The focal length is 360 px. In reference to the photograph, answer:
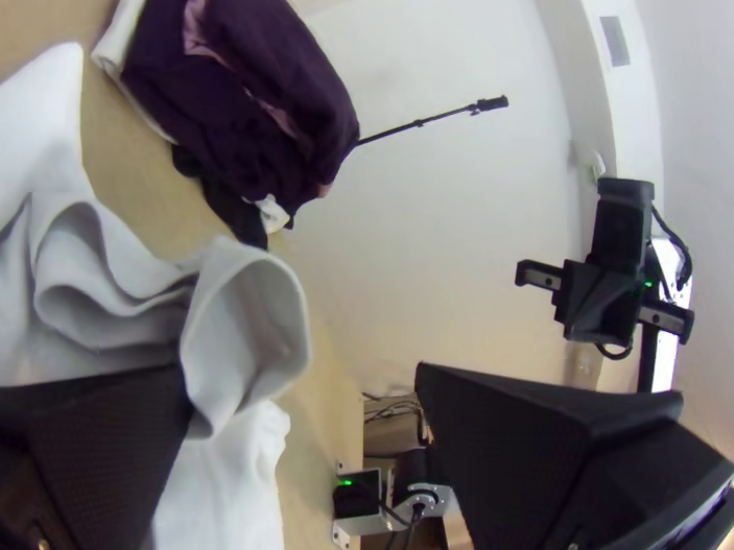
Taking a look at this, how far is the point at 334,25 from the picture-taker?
50.77 inches

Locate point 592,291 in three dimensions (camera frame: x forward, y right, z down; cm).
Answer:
(20.9, 15.4, 1.0)

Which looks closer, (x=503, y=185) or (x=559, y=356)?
(x=503, y=185)

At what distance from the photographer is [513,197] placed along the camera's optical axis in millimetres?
1700

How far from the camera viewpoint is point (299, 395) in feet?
1.20

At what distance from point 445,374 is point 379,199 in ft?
5.28

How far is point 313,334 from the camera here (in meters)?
0.48

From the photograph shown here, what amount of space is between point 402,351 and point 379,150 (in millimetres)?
1156

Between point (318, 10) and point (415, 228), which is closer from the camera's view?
point (318, 10)

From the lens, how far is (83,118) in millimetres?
156

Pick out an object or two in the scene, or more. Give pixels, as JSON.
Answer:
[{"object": "t-shirt", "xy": [245, 327]}]

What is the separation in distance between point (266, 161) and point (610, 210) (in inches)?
12.37

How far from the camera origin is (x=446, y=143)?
1.56m

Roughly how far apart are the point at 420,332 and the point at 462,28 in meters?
1.61

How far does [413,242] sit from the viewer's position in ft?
5.83

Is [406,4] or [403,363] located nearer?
[406,4]

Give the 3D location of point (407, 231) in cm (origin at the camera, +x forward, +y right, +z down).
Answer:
(174.2, 20.1, -21.2)

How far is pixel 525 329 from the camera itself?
2.11 meters
